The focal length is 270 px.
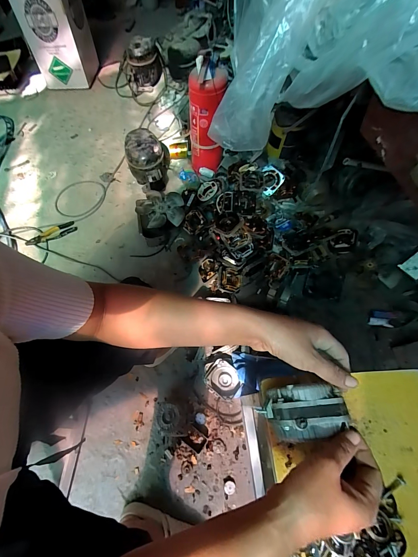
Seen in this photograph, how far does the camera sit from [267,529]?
0.249 metres

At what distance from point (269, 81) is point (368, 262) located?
2.199 ft

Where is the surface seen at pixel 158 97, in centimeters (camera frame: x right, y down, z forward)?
(-28.1, -92.6, 136.8)

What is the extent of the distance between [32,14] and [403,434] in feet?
5.769

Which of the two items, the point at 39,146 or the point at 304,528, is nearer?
the point at 304,528

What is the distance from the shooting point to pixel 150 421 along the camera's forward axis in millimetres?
759

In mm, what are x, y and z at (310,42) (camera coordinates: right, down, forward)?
(162, -397, 488)

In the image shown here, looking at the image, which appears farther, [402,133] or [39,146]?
[39,146]

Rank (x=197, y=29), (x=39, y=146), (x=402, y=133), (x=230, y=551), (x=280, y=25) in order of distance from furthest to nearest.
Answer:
(x=197, y=29), (x=39, y=146), (x=280, y=25), (x=402, y=133), (x=230, y=551)

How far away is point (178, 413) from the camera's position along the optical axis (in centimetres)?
71.3

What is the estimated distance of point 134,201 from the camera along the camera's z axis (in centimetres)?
105.7

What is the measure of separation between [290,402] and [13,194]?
4.332 feet

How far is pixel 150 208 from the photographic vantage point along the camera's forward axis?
99.9 cm

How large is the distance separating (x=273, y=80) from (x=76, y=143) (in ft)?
3.445

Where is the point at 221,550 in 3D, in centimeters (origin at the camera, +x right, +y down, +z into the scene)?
(0.7, 24.7, 24.7)

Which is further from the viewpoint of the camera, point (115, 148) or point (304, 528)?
point (115, 148)

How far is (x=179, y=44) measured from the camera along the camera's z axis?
1.259m

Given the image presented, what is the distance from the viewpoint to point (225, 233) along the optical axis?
86.9cm

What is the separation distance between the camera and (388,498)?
36.6cm

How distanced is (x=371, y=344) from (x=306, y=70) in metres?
0.765

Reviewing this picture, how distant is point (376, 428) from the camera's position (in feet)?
1.308

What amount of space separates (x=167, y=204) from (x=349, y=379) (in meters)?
0.837

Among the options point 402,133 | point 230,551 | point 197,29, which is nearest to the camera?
point 230,551
